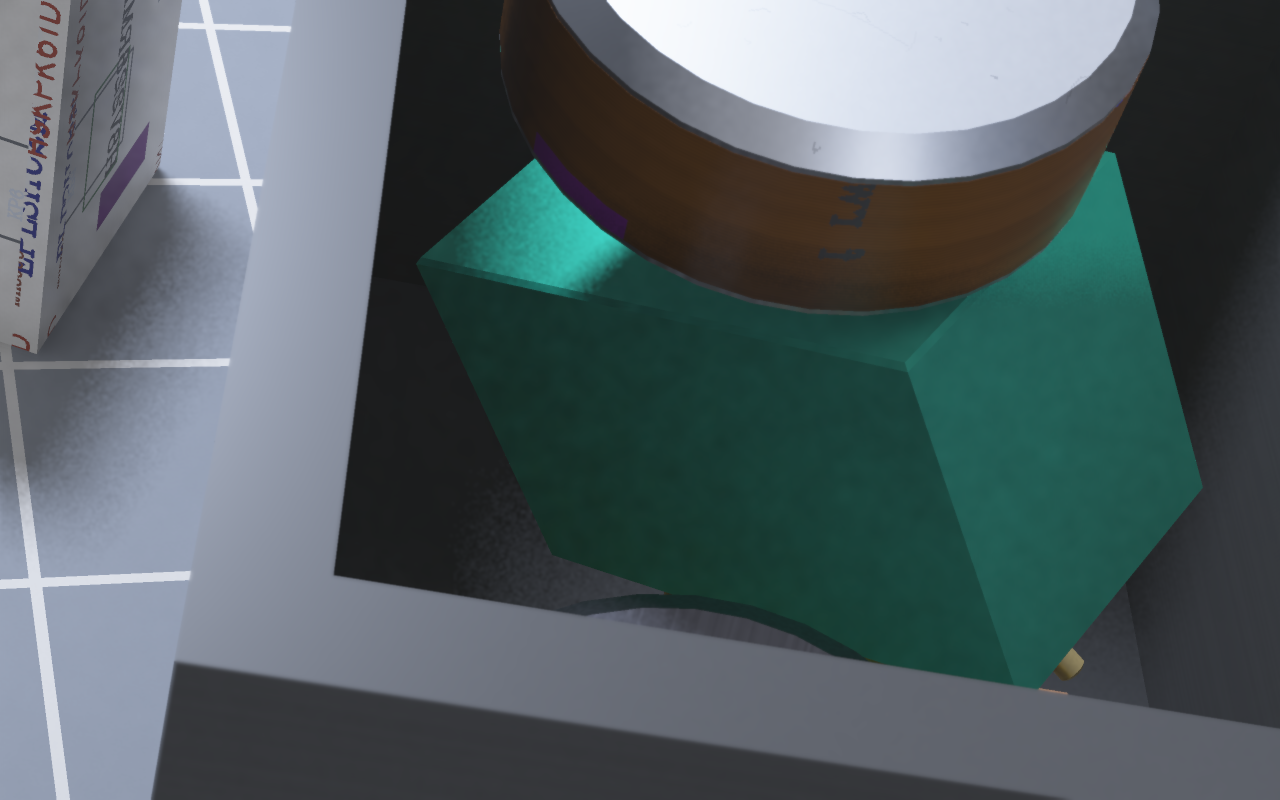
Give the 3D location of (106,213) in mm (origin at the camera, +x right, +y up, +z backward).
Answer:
(-111, 39, -504)

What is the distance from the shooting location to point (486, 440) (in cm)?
49.7

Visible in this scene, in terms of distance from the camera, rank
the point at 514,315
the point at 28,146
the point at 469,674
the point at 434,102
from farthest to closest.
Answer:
the point at 434,102 > the point at 28,146 > the point at 514,315 > the point at 469,674

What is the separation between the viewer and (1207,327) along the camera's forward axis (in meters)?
0.493

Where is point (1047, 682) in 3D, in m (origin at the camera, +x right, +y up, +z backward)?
(0.082, -0.057, -0.486)

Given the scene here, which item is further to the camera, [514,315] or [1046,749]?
[514,315]

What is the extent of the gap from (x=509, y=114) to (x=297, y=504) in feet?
1.060

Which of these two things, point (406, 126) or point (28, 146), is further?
point (406, 126)

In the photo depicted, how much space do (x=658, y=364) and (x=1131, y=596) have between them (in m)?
0.186

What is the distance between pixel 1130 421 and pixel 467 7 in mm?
177

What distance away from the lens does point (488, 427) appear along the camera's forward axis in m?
0.500

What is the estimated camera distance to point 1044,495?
347 mm

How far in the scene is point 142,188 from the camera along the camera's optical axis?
52.8 centimetres

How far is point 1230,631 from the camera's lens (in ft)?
1.497

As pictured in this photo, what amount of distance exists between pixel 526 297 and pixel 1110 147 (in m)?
0.176

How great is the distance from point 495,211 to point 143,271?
0.486 feet

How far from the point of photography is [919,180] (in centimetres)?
29.3

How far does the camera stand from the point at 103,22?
1.488 ft

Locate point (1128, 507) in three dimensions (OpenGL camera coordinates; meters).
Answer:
(0.073, -0.016, -0.363)

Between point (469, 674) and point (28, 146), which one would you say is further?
point (28, 146)

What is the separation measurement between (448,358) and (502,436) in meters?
0.110

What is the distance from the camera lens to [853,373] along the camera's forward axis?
1.071 feet

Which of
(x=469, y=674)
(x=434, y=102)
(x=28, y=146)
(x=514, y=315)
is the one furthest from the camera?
(x=434, y=102)
